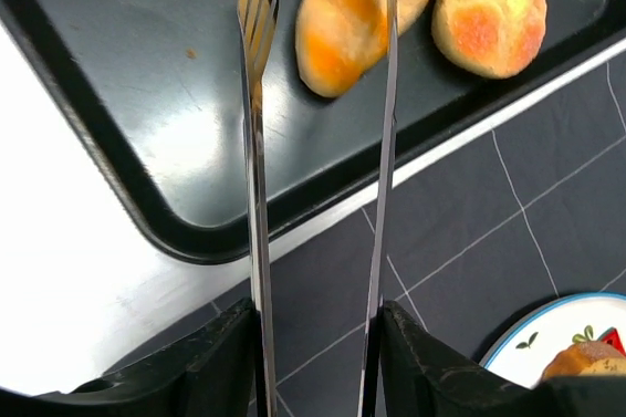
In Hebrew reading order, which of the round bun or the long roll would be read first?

The round bun.

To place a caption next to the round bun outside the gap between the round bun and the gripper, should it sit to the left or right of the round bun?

Right.

